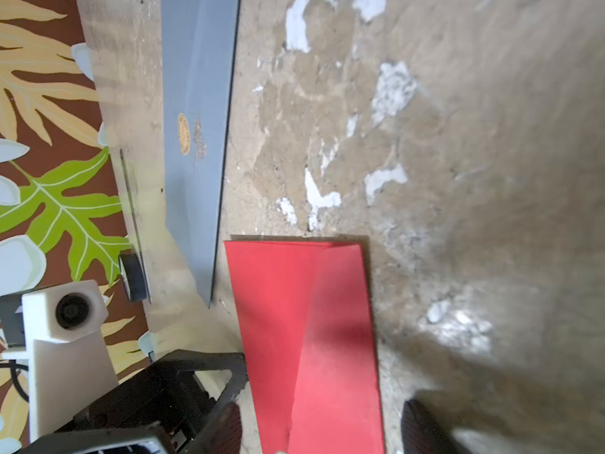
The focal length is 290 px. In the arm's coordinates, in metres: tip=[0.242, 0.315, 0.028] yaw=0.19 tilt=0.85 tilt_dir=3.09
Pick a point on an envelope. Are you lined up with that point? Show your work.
Envelope: pixel (311, 353)
Where the gripper would land if lowered vertically: (361, 388)
Error right in the image ~ -0.028 m
Error up in the image ~ 0.000 m
Image right, in the arm's axes = (cos(yaw), sin(yaw)) = (cos(0.19), sin(0.19)) = (0.982, 0.189)
Image up, in the arm's axes = (-sin(yaw), cos(yaw)) = (-0.189, 0.982)
Move = error right * image right + error up * image up = -0.028 * (0.982, 0.189) + 0.000 * (-0.189, 0.982) = (-0.027, -0.005) m
New position = tip + move = (0.242, 0.315) + (-0.027, -0.005) = (0.215, 0.310) m
Length of the move = sqrt((-0.027)**2 + (-0.005)**2) = 0.027 m
Lined up (within 0.02 m)? 0.027 >= 0.02, so no
